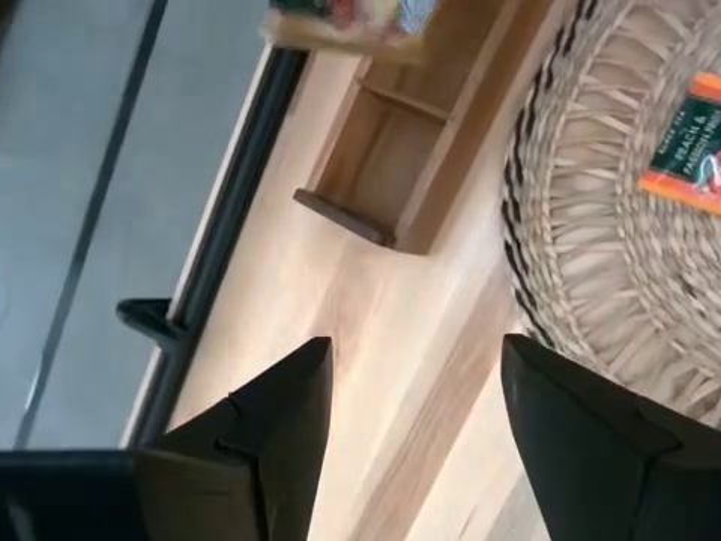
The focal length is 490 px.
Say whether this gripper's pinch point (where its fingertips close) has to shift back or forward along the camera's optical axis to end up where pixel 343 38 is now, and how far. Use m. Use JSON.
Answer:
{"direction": "forward", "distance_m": 0.081}

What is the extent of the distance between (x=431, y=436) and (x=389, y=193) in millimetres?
164

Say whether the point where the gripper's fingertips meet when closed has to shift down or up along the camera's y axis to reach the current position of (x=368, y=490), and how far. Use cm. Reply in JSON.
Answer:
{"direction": "down", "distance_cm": 13.3}

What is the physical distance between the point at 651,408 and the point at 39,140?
234.1 centimetres

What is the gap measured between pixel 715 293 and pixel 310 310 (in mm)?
253

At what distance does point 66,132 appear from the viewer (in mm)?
1860

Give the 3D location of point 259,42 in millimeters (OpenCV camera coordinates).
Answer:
(-296, -667, 1436)

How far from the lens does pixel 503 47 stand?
270 mm

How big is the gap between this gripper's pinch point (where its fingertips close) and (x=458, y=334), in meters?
0.209

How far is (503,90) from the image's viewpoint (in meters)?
0.298

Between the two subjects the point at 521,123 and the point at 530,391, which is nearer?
the point at 530,391

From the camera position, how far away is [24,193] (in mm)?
1986

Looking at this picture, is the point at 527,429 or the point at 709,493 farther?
the point at 527,429

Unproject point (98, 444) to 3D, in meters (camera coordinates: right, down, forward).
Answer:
(-0.936, 0.621, 1.750)

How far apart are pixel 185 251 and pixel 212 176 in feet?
0.835

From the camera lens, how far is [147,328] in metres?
0.389

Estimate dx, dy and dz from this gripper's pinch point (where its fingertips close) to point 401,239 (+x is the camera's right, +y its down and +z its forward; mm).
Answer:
(11, -38, 173)

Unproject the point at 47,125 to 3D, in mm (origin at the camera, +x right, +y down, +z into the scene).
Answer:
(-1215, -563, 1916)

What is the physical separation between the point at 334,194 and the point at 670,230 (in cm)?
20.0

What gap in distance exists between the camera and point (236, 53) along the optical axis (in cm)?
147.7

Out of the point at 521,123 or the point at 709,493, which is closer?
the point at 709,493

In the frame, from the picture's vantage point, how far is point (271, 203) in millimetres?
385

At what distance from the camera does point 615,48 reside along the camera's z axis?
271 mm

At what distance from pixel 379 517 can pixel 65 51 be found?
2.157 m

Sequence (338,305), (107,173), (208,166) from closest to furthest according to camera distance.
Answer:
1. (338,305)
2. (208,166)
3. (107,173)

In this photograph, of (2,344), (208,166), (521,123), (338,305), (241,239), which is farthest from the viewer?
(2,344)

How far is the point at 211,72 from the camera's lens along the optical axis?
152.2 centimetres
